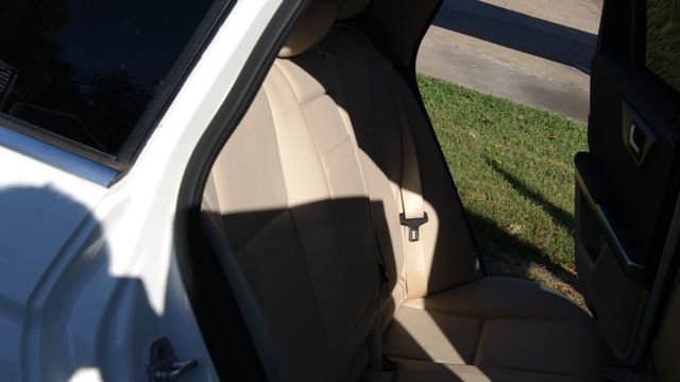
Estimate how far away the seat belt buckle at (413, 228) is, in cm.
195.0
